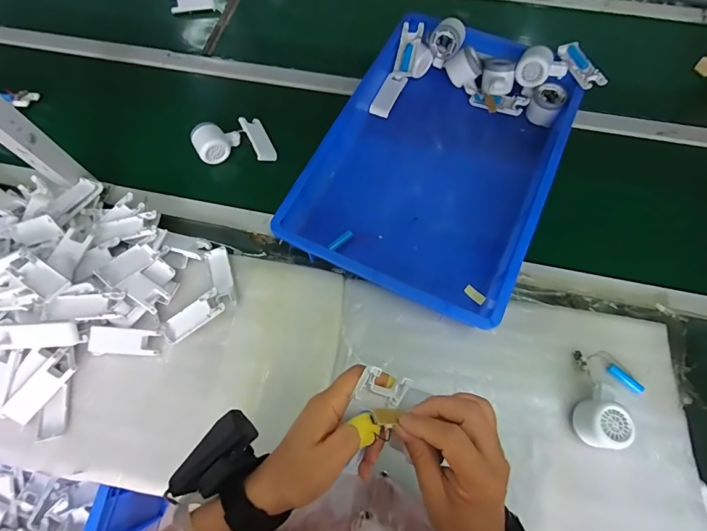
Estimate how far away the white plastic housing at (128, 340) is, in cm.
58.0
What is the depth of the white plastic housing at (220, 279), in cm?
61.6
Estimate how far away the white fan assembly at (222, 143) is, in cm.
70.4
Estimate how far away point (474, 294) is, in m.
0.60
